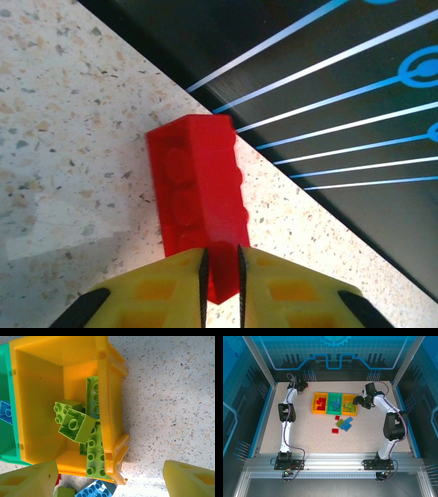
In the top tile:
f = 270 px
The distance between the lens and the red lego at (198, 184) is 9.4 cm.
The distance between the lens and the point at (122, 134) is 10.5 cm.
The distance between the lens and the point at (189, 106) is 12.8 cm.
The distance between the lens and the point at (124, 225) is 10.1 cm.
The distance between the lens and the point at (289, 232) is 16.7 cm.
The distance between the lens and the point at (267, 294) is 6.1 cm.
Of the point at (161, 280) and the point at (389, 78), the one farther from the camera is the point at (389, 78).
